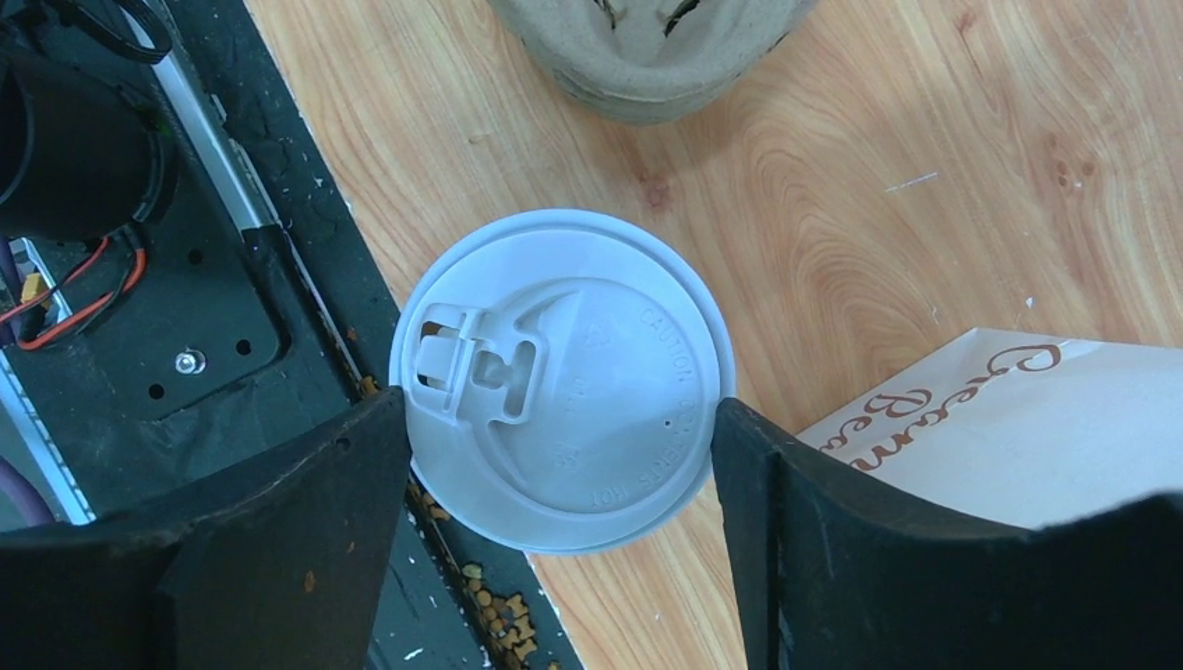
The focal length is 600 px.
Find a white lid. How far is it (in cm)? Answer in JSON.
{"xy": [564, 359], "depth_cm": 14.6}
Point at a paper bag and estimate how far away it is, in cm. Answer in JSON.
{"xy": [1024, 432], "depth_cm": 16.4}
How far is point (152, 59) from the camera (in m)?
0.23
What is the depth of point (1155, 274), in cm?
24.6
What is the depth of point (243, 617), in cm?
7.6
